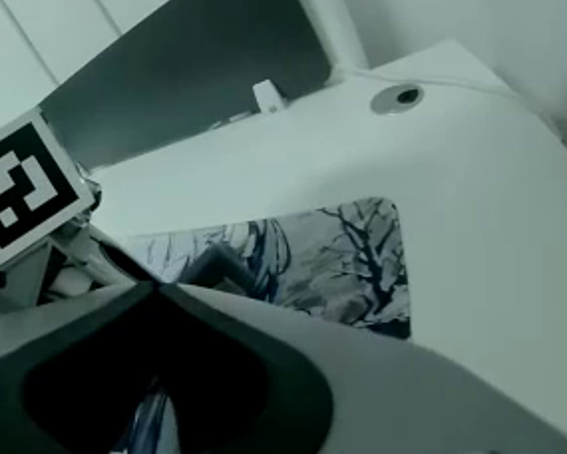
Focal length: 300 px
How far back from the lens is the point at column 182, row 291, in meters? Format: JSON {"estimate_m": 0.103}
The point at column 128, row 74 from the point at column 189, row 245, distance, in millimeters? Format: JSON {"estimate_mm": 385}
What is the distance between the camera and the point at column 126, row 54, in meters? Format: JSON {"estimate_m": 0.439}
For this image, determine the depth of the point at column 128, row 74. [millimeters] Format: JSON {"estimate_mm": 472}
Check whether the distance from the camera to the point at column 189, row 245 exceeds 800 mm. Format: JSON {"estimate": false}
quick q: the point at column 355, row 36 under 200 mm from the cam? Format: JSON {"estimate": false}
